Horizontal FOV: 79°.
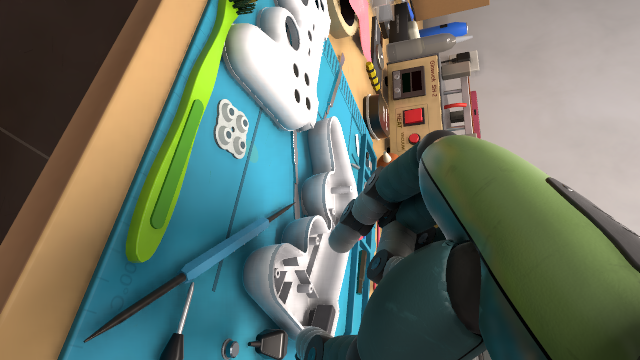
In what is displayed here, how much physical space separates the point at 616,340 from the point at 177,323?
0.142 meters

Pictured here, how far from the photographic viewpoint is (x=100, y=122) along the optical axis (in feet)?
0.443

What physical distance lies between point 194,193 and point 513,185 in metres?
0.127

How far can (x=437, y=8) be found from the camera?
1109 millimetres

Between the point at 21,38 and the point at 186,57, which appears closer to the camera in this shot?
the point at 186,57

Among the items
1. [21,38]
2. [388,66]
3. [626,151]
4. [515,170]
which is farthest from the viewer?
[626,151]

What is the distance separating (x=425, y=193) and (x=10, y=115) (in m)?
0.961

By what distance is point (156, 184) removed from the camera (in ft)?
0.472

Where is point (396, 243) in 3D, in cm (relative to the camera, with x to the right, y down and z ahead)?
(3.3, 2.8, 17.0)

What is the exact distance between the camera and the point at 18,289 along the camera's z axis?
0.349 feet

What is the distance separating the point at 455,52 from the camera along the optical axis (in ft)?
4.112

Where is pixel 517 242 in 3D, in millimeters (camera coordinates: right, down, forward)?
(42, 13, 84)

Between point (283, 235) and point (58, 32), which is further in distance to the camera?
point (58, 32)

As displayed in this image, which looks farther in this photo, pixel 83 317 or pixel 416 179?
pixel 416 179

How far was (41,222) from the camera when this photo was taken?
0.117 metres

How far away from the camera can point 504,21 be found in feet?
4.091

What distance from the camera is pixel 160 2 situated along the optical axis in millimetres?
168

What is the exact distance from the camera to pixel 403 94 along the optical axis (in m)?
0.579

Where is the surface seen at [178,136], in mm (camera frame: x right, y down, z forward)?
(-57, -17, 157)

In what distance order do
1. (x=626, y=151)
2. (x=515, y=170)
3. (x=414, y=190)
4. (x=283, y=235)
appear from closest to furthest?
(x=515, y=170) < (x=414, y=190) < (x=283, y=235) < (x=626, y=151)

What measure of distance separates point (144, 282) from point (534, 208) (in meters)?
0.128

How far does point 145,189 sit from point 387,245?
10.0 centimetres

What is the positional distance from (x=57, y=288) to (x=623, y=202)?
104.5cm
